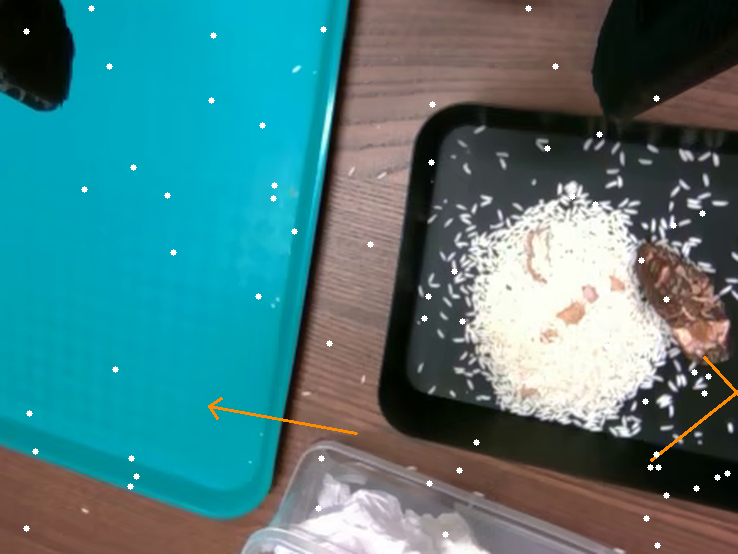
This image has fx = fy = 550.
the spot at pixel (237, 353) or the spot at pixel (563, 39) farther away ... the spot at pixel (237, 353)
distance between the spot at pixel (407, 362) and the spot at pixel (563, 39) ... 20.1 cm
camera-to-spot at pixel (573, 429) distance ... 33.7 cm
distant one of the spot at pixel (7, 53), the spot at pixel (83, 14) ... the spot at pixel (83, 14)
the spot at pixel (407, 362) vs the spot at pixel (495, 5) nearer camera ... the spot at pixel (495, 5)
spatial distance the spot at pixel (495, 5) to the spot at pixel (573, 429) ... 24.6 cm
